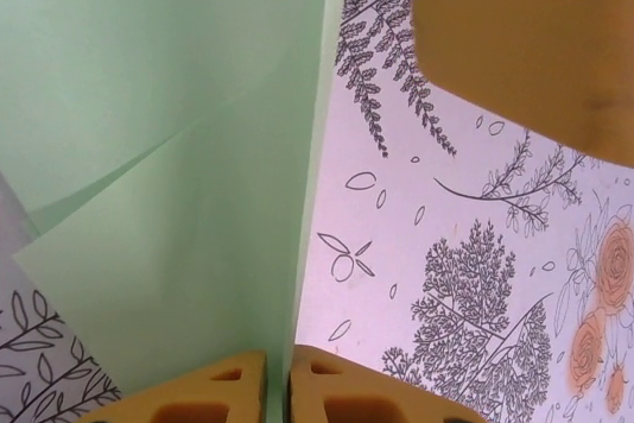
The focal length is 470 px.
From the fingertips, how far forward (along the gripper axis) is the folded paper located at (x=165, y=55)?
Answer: approx. 16 millimetres
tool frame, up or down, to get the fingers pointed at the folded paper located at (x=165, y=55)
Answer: up
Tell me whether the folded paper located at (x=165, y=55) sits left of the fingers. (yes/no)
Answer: yes
